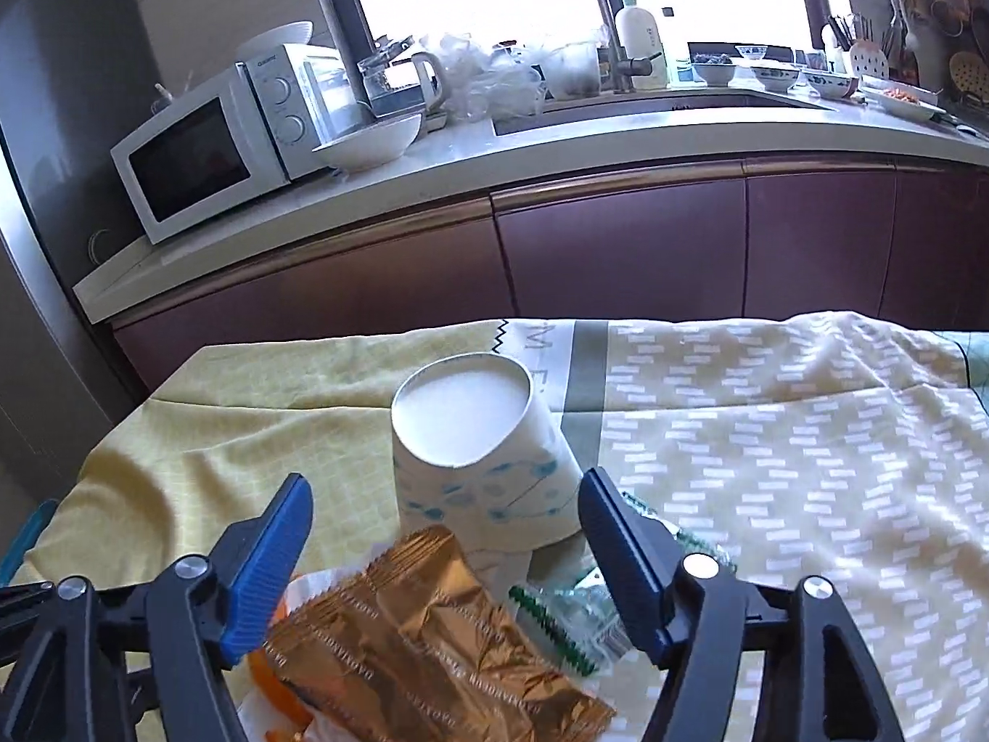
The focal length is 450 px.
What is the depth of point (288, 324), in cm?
62.8
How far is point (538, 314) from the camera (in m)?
0.581
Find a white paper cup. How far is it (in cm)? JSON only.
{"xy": [482, 461], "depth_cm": 13.7}
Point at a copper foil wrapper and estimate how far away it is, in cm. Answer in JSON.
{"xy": [409, 655], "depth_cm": 12.4}
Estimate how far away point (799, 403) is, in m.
0.183
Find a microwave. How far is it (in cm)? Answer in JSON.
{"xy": [244, 133], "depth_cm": 61.9}
